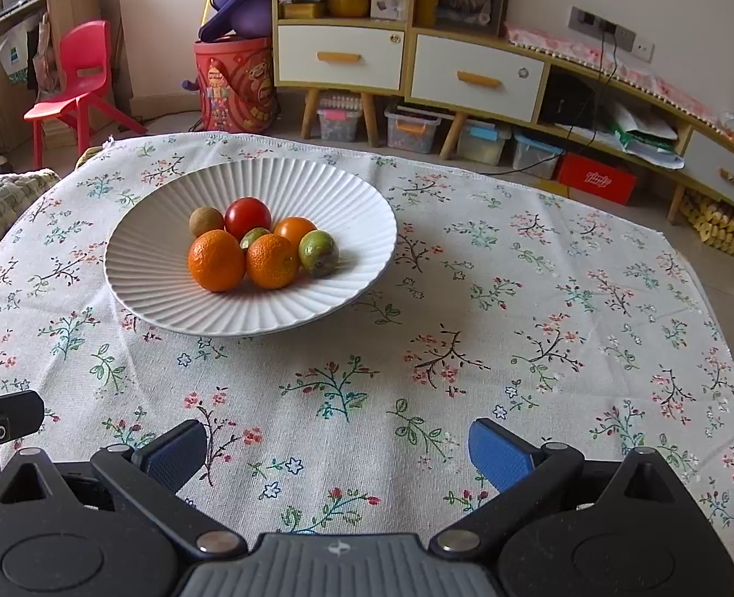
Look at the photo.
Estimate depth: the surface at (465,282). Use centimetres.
The depth is 31.4 cm.
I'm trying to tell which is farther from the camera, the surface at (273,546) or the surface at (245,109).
The surface at (245,109) is deeper.
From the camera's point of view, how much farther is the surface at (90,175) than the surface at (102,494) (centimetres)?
by 30.7 cm
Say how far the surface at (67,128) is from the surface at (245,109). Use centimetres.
Around 78.2 cm.
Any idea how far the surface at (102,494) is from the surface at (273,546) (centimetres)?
I get 4.6 cm.
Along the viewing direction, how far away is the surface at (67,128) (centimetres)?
Somewhere near 117.9 cm.
